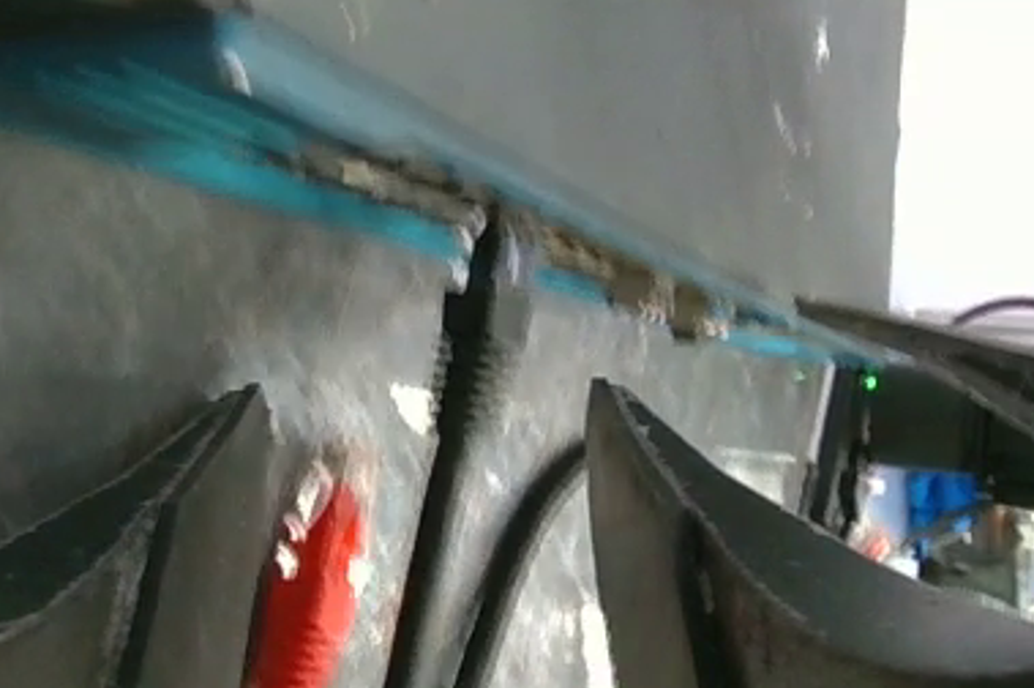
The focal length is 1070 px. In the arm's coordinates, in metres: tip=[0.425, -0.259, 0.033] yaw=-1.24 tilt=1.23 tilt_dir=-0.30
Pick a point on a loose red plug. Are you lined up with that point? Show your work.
Loose red plug: at (315, 571)
Where the gripper would land if lowered vertically: (280, 396)
Error right in the image ≈ -0.002 m
Error up in the image ≈ -0.025 m
Image right, in the arm's axes = (cos(yaw), sin(yaw)) = (cos(-1.24), sin(-1.24)) = (0.325, -0.946)
Image up, in the arm's axes = (-sin(yaw), cos(yaw)) = (0.946, 0.325)
Move = error right * image right + error up * image up = -0.002 * (0.325, -0.946) + (-0.025) * (0.946, 0.325) = (-0.024, -0.006) m
Target = tip + move = (0.425, -0.259) + (-0.024, -0.006) = (0.401, -0.265) m
Distance to move = sqrt((-0.024)^2 + (-0.006)^2) = 0.025 m
Lined up (within 0.02 m)? 0.025 >= 0.02, so no
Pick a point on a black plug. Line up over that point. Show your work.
Black plug: at (489, 301)
Where the gripper would land if lowered vertically: (280, 396)
Error right in the image ≈ 0.010 m
Error up in the image ≈ 0.014 m
Image right, in the arm's axes = (cos(yaw), sin(yaw)) = (cos(-1.24), sin(-1.24)) = (0.325, -0.946)
Image up, in the arm's axes = (-sin(yaw), cos(yaw)) = (0.946, 0.325)
Move = error right * image right + error up * image up = 0.010 * (0.325, -0.946) + 0.014 * (0.946, 0.325) = (0.016, -0.005) m
Target = tip + move = (0.425, -0.259) + (0.016, -0.005) = (0.441, -0.264) m
Distance to move = sqrt(0.016^2 + (-0.005)^2) = 0.017 m
Lined up before the move (within 0.02 m)? 0.017 < 0.02, so yes
